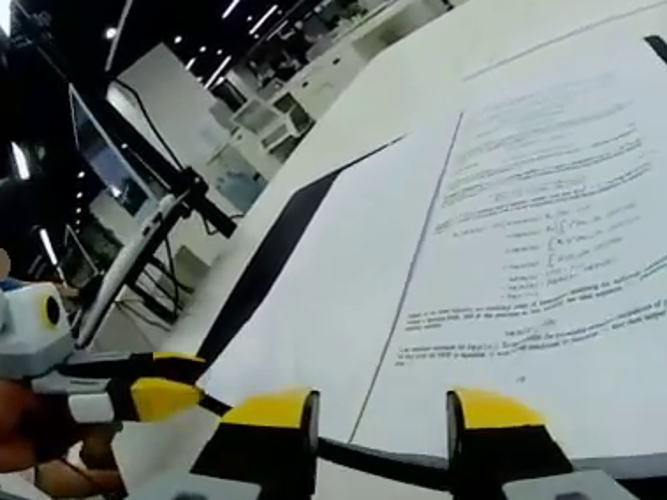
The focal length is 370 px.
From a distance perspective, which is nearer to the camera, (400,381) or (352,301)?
(400,381)

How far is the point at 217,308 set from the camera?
44.9 cm

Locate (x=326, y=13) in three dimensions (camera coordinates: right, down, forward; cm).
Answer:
(-18.8, -343.5, 464.3)

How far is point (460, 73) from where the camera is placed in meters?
0.418

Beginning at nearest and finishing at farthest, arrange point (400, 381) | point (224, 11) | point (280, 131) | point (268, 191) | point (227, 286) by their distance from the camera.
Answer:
point (400, 381), point (227, 286), point (268, 191), point (280, 131), point (224, 11)

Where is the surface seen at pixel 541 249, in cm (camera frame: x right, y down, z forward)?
(9.6, 0.0, 15.3)

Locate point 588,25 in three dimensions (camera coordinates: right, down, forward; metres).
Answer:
(0.263, -0.238, 0.270)

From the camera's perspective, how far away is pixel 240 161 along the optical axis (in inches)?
158.92

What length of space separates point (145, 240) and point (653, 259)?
21.95 inches

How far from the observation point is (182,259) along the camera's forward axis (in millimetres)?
1903

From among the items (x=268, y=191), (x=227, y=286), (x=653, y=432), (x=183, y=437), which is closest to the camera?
(x=653, y=432)

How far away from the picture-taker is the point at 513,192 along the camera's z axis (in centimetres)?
19.3

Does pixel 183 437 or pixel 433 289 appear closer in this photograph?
pixel 433 289

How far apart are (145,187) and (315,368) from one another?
1.335 ft

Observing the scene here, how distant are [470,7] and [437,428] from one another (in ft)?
2.916

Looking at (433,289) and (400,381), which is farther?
(433,289)

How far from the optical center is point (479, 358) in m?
0.142

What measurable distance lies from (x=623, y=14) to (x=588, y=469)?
405mm

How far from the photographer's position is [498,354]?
13.6 cm

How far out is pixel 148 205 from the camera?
1.775 ft

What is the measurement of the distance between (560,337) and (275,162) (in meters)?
3.551

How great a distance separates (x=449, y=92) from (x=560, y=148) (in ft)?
0.804

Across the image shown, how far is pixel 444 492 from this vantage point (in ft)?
0.393
